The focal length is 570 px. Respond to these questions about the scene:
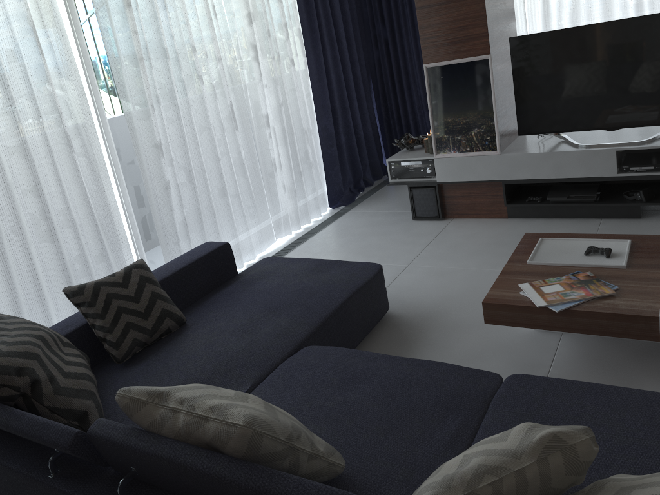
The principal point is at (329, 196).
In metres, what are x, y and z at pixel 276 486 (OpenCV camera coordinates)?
(-0.11, 0.61, 1.19)

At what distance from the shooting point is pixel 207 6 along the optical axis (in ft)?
12.9

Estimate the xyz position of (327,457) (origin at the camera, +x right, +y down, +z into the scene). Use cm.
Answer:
(-1, 69, 151)

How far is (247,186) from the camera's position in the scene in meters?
4.28

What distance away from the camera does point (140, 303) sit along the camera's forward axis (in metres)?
2.55

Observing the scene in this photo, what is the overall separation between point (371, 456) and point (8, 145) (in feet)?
7.75

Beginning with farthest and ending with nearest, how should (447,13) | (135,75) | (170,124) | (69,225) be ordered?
(447,13), (170,124), (135,75), (69,225)

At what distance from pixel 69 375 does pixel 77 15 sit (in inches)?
86.2

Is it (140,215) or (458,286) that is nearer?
(458,286)

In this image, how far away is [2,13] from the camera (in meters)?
2.83

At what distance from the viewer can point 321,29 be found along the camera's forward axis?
204 inches

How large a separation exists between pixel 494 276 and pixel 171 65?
2431mm

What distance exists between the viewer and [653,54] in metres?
3.57

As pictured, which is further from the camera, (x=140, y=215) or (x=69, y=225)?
(x=140, y=215)

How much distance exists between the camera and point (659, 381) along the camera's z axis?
86.5 inches

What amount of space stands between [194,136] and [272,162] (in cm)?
83

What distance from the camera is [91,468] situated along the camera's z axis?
161 centimetres

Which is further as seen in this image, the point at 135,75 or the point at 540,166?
the point at 540,166

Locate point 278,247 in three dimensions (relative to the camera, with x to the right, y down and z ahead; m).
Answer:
(-0.41, 0.41, 4.54)

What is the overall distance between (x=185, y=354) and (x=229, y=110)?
2161 mm

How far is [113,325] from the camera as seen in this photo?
2.42 m

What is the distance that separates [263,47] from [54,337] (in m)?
3.00

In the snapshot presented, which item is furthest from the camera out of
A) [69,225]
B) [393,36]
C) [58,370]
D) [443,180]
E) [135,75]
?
[393,36]
